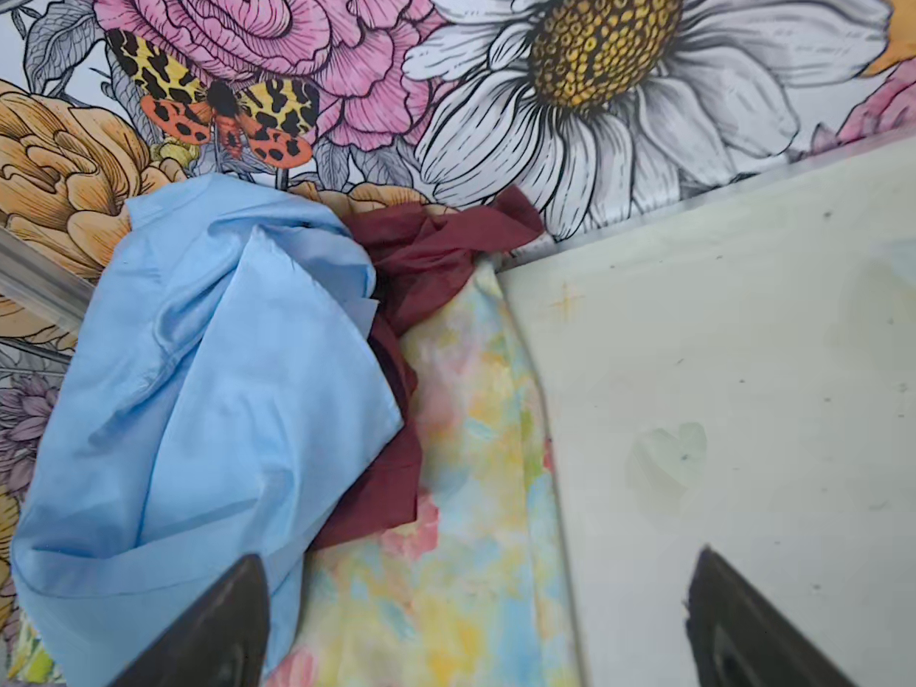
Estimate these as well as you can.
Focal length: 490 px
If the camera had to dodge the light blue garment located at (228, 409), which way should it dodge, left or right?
right
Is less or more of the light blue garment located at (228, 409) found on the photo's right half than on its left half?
less
